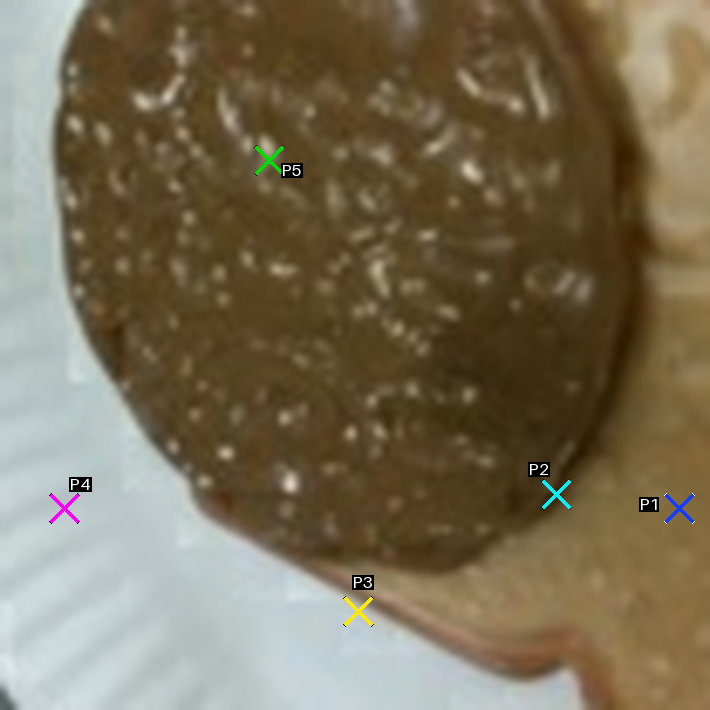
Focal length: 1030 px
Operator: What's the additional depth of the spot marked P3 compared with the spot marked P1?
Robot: Roughly 48 mm
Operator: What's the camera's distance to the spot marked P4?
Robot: Roughly 164 mm
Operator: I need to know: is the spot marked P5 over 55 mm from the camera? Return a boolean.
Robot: True
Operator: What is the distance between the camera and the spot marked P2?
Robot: Roughly 101 mm
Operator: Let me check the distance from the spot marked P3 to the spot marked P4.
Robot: Roughly 52 mm
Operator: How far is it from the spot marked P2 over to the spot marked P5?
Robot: Roughly 45 mm
